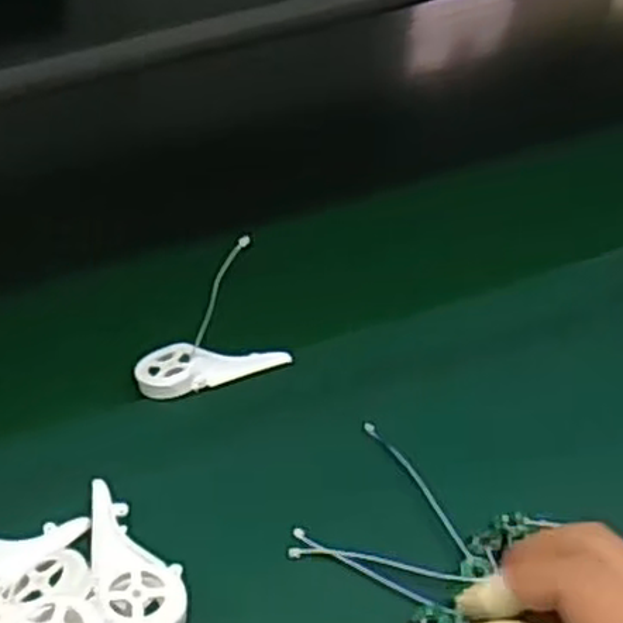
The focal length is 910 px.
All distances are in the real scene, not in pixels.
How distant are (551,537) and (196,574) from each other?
0.642 ft

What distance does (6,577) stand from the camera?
0.458 metres

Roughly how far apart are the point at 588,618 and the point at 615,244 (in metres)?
0.360

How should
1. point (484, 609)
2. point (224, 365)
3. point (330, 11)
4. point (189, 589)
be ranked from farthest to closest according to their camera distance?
1. point (330, 11)
2. point (224, 365)
3. point (189, 589)
4. point (484, 609)

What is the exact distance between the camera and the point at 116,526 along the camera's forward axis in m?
0.474

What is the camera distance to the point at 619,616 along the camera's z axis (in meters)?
0.316

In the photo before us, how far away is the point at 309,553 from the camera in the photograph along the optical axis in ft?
1.580

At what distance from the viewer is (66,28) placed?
1.344 meters

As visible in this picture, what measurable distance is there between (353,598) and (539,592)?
6.20 inches

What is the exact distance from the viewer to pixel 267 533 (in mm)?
488

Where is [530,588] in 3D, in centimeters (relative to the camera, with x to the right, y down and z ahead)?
(7.6, 9.7, 32.5)

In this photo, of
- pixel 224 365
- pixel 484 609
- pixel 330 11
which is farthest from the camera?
pixel 330 11

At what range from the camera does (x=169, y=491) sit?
1.638 ft

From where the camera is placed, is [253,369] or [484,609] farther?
[253,369]

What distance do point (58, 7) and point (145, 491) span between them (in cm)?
103.0

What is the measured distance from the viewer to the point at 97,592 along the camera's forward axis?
1.457 feet

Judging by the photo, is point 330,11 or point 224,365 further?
point 330,11

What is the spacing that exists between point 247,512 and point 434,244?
0.253m

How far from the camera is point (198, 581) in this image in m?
0.461

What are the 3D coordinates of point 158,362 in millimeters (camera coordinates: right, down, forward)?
(-97, 33, 569)

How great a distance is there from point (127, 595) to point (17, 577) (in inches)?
2.61

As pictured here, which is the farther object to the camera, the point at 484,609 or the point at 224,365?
the point at 224,365

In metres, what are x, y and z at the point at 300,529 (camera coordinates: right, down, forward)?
(-0.006, 0.119, 0.492)
